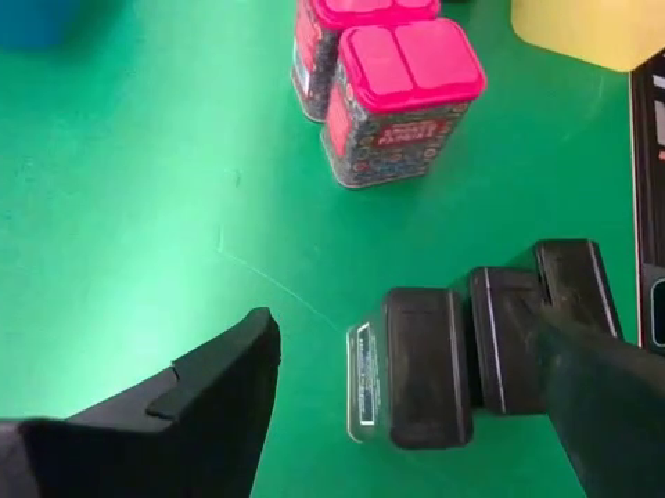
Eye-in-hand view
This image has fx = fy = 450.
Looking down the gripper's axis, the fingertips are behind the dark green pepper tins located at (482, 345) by 0.05 m.
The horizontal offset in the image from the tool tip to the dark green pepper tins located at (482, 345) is 0.04 m right.
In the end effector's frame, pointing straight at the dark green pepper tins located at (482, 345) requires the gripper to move down.
